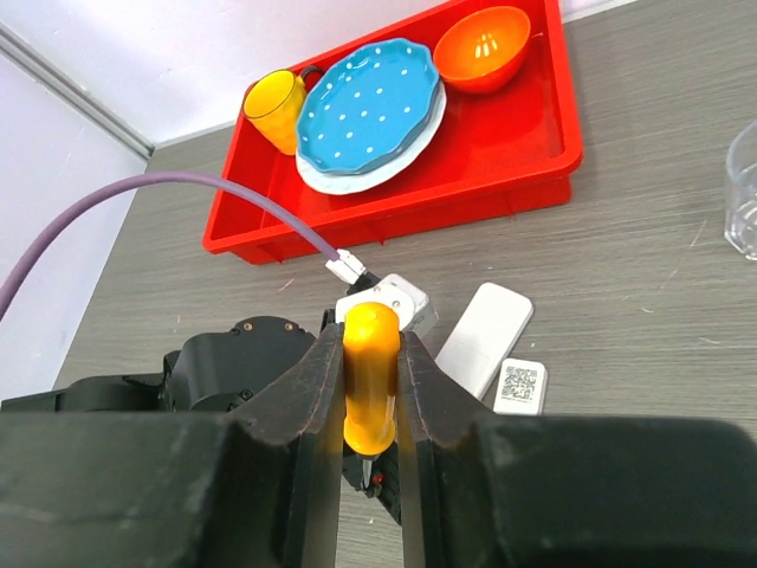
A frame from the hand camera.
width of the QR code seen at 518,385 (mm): 25
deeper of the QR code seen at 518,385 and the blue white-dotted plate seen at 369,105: blue white-dotted plate
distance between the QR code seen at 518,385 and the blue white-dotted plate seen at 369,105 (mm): 374
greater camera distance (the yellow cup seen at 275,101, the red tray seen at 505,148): yellow cup
